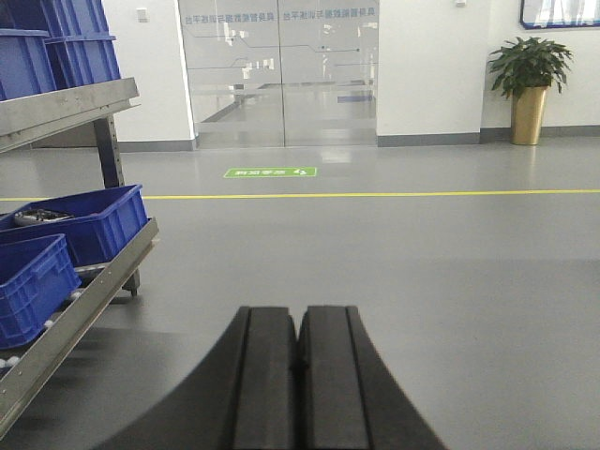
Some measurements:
Query: Determine the distance from the spot at pixel (352, 346) to the spot at pixel (546, 89). (in m)
Result: 4.64
Query: Determine the distance from the spot at pixel (67, 39) to the spot at pixel (310, 261). (in m)
Result: 1.37
Query: Determine the distance from the spot at pixel (124, 262) to the spot at pixel (502, 367). (in m)
Result: 1.26
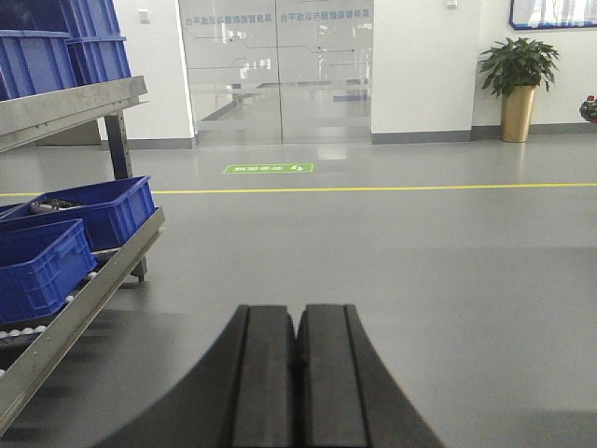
Query: Determine the distance from the spot at pixel (152, 286) to the spot at pixel (496, 334). (in m)
Result: 1.39
Query: Determine the distance from the spot at pixel (346, 413) to the spot at pixel (232, 328). (in m)
Result: 0.04
Query: Determine the distance from the spot at pixel (90, 91) to the spot at pixel (453, 309). (in m)
Result: 1.46
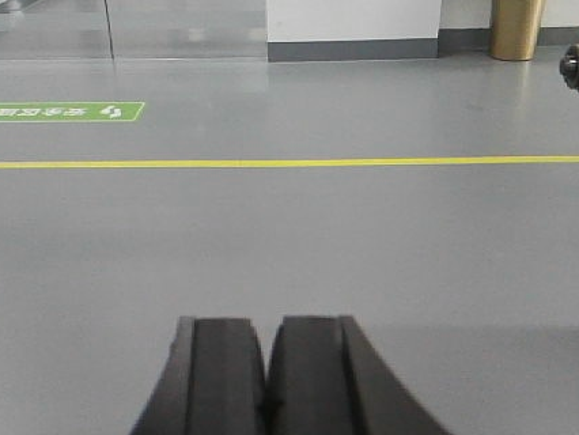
Query: Determine the distance from the spot at pixel (121, 345) to the spot at pixel (271, 163). (in m)
Result: 1.07
Query: Determine the distance from the spot at pixel (222, 422) to the spot at pixel (385, 16). (in m)
Result: 3.72
Query: Determine the distance from the spot at pixel (257, 359) to the spot at pixel (443, 318). (in m)
Result: 1.54
